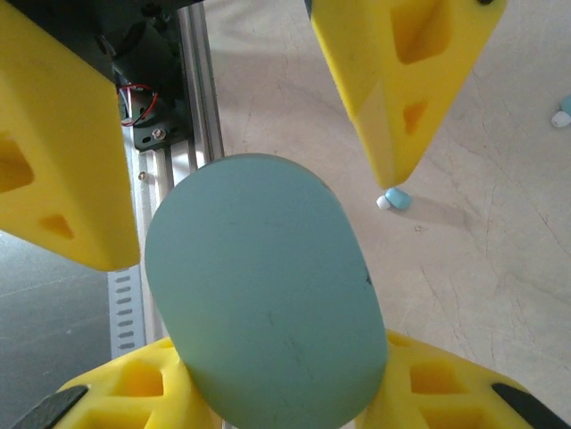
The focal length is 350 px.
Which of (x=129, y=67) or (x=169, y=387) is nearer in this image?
(x=169, y=387)

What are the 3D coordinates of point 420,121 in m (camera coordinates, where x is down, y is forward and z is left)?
(-0.018, 0.067, -0.027)

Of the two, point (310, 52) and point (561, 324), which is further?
point (310, 52)

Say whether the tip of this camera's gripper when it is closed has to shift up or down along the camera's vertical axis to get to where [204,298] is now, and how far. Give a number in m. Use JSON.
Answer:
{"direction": "up", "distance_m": 0.020}

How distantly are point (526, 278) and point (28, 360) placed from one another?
1.587 ft

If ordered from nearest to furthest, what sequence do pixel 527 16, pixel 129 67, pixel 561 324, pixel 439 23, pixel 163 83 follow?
pixel 439 23, pixel 561 324, pixel 527 16, pixel 129 67, pixel 163 83

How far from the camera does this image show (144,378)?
0.068 meters

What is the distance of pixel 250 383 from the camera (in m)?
0.066

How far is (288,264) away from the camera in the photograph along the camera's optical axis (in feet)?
0.204

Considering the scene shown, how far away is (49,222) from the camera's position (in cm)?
6.4

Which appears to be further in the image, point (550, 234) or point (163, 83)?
point (163, 83)

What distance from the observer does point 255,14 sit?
1.303 feet

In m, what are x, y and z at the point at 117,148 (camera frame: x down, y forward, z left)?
(-0.013, 0.069, 0.032)

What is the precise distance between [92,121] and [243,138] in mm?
305

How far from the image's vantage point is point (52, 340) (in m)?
0.371

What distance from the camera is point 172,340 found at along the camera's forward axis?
66 millimetres

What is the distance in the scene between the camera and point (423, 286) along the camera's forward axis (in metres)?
0.284

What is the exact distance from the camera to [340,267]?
0.062 meters

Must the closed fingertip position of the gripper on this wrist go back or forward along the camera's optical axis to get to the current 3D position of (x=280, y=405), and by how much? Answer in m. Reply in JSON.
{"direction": "back", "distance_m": 0.025}

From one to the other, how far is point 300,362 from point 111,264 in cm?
4.1

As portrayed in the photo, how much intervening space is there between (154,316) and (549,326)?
0.331m

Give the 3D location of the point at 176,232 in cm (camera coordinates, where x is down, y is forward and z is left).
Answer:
(0.3, 6.2, 1.9)

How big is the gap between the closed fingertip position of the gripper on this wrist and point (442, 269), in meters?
0.230

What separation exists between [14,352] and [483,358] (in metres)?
0.460

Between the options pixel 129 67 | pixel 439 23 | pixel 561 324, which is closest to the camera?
pixel 439 23

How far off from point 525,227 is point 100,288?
1.322 ft

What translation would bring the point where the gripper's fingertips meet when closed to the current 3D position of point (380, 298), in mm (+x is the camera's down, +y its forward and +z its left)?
(33, 198, -81)
